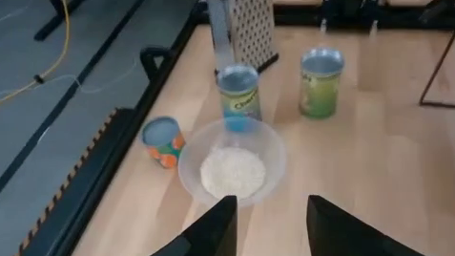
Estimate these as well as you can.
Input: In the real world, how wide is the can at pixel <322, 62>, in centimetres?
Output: 5.7 cm
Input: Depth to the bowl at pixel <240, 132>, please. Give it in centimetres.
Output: 49.9 cm
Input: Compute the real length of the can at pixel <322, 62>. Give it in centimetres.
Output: 11.3 cm
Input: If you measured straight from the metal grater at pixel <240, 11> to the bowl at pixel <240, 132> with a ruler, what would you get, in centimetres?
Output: 20.6 cm
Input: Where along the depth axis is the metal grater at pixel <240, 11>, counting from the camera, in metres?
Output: 0.521 m
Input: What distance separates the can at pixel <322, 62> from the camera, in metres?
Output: 0.489 m
